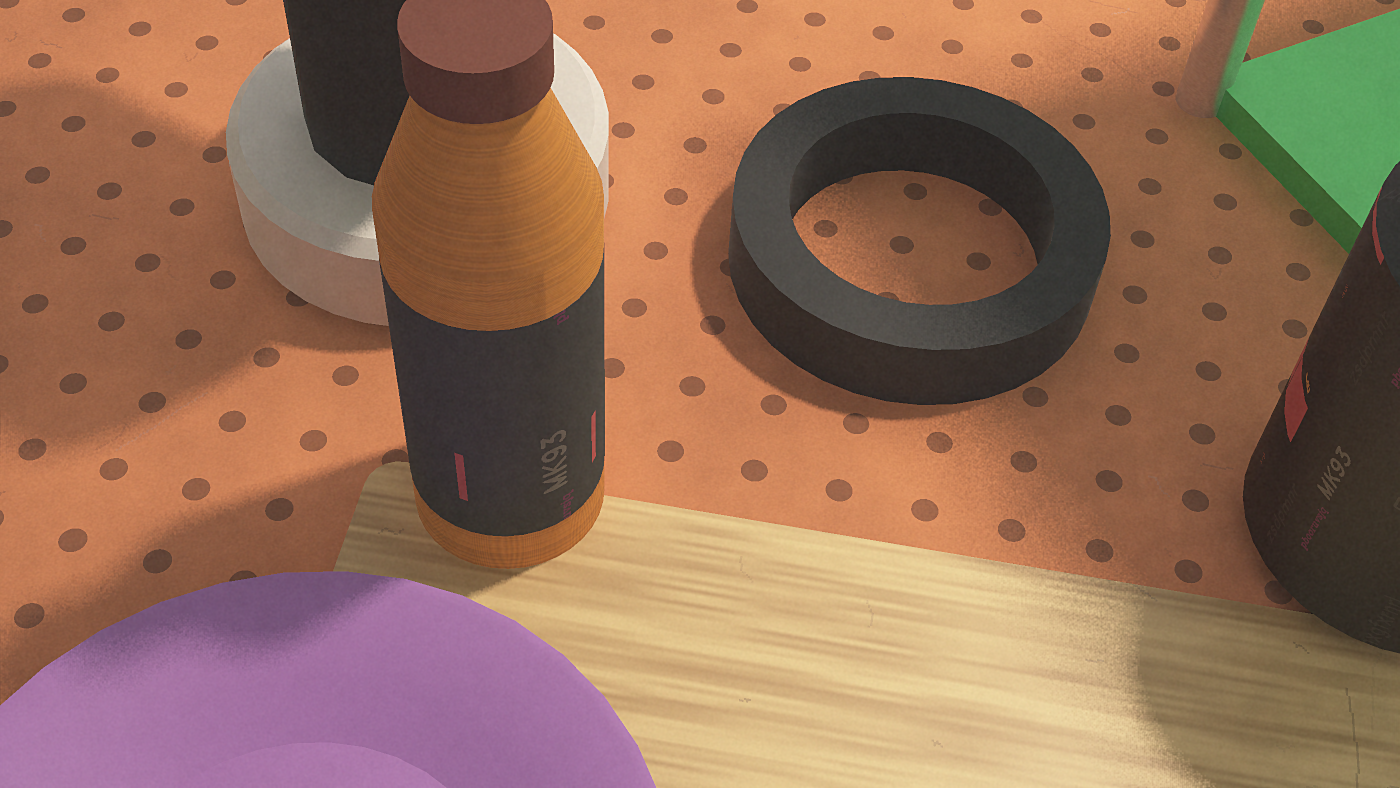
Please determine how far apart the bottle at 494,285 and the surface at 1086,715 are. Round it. 7 in
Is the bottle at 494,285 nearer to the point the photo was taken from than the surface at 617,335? yep
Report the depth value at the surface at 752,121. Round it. 22 in
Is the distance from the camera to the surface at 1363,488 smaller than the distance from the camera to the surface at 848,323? yep
